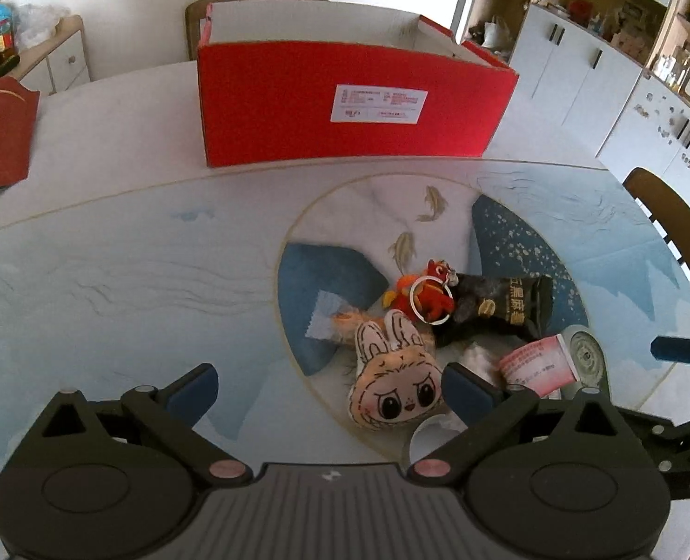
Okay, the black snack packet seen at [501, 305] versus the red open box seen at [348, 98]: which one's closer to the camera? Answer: the black snack packet
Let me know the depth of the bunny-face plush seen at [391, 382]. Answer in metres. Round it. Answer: 0.15 m
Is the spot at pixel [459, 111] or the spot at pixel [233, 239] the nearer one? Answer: the spot at pixel [233, 239]
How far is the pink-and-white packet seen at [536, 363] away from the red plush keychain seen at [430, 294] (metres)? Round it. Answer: 0.07 m
